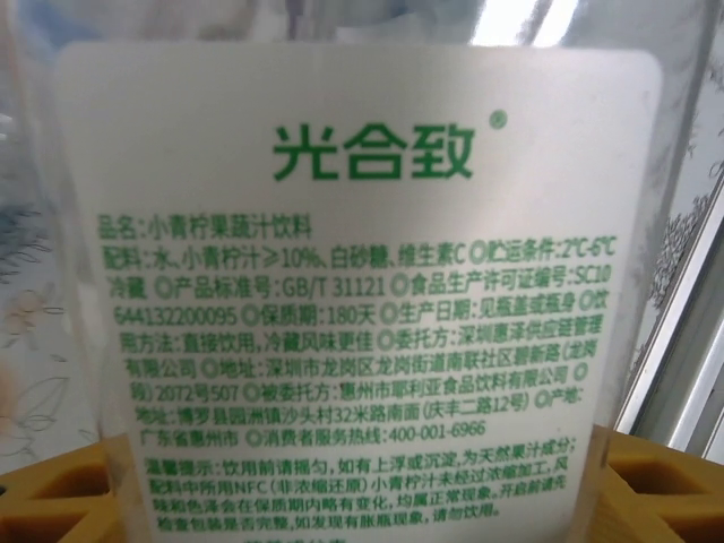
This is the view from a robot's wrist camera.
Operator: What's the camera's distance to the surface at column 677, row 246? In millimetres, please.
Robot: ~194 mm
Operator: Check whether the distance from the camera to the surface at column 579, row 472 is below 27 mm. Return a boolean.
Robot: false
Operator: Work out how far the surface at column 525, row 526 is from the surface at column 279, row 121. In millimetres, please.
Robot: ~57 mm
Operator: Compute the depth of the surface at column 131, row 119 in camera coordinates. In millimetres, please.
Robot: ~39 mm
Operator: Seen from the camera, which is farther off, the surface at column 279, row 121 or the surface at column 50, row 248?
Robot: the surface at column 50, row 248
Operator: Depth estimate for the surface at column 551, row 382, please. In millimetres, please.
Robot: ~52 mm
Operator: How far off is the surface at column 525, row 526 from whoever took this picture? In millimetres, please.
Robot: ~57 mm
